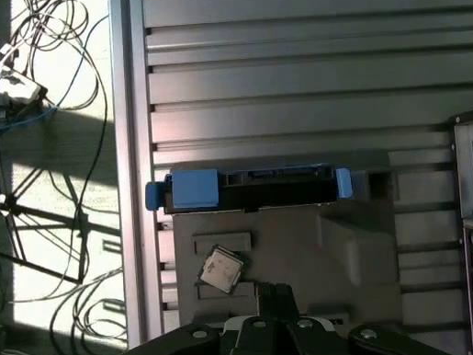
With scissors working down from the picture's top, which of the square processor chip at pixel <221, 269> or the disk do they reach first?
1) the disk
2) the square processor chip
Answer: 1) the disk
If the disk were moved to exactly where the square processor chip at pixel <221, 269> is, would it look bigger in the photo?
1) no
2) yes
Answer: 1) no
